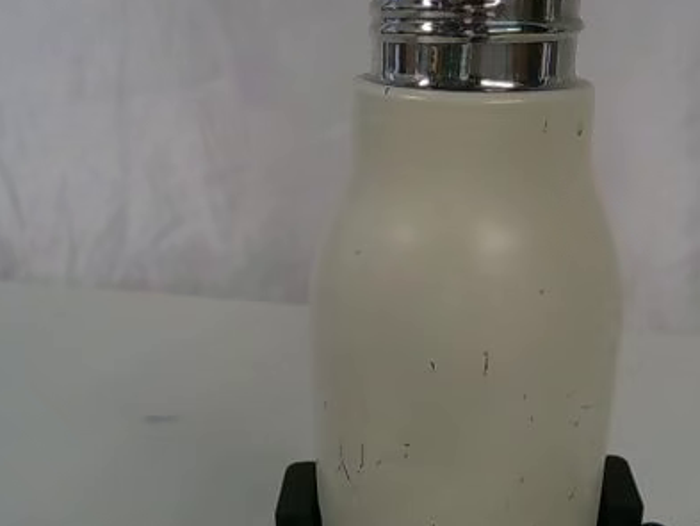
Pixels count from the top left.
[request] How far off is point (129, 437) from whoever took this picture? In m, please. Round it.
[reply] Somewhere near 0.40 metres.
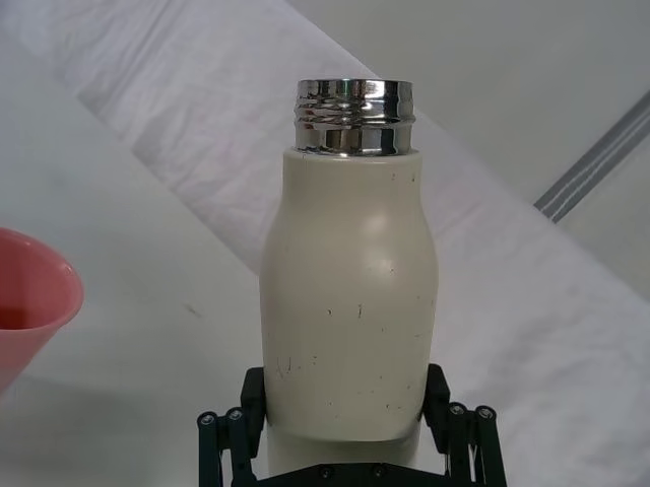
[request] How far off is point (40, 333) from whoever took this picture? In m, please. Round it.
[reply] Somewhere near 0.17 metres.
